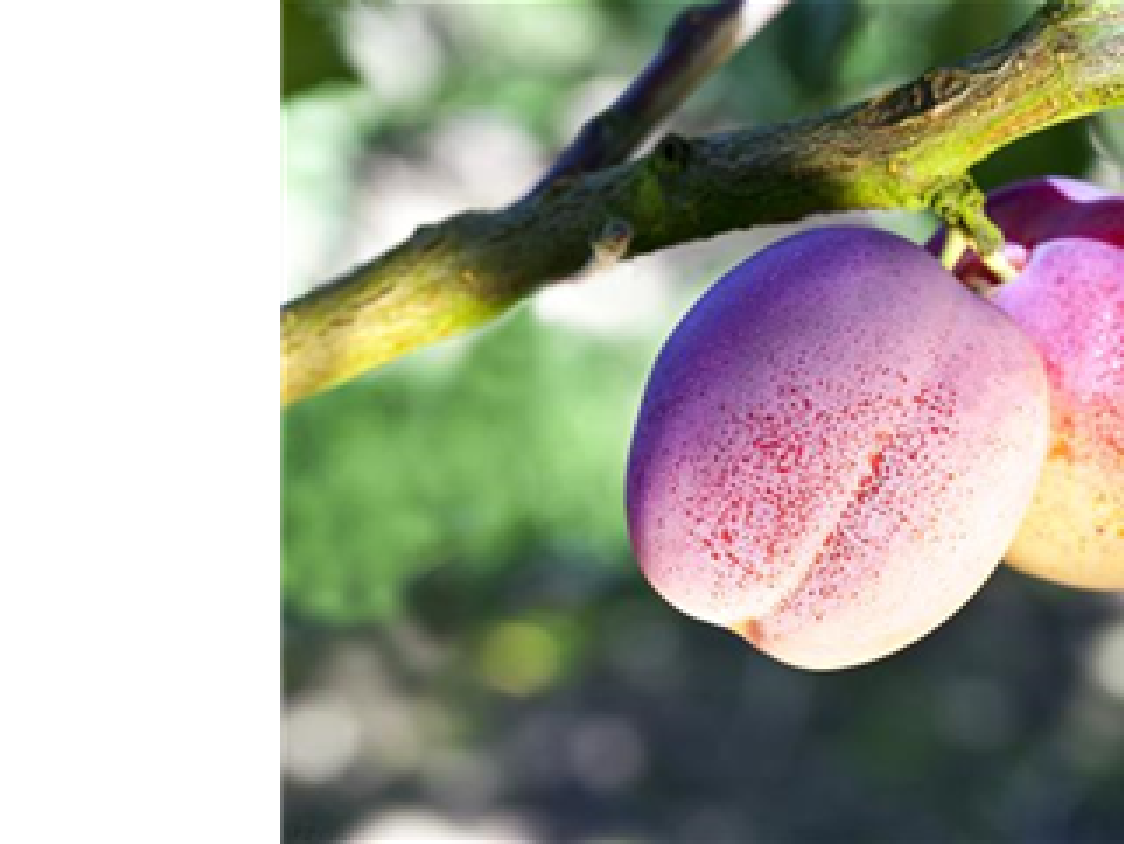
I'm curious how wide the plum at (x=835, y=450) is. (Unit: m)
~0.046 metres.
